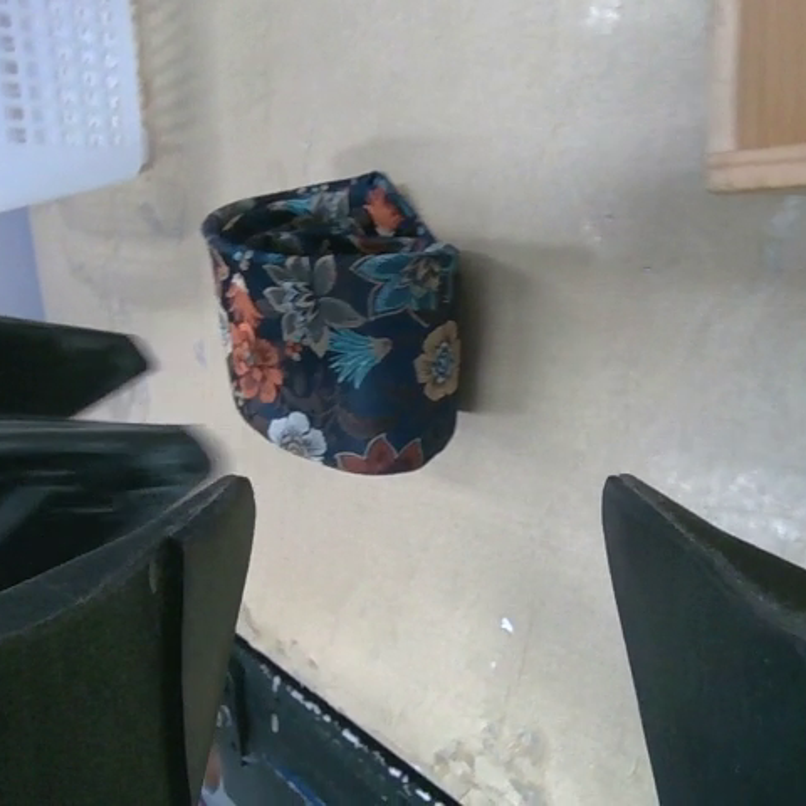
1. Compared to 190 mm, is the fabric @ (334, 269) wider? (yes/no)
No
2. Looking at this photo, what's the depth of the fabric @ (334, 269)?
Its depth is about 208 mm.
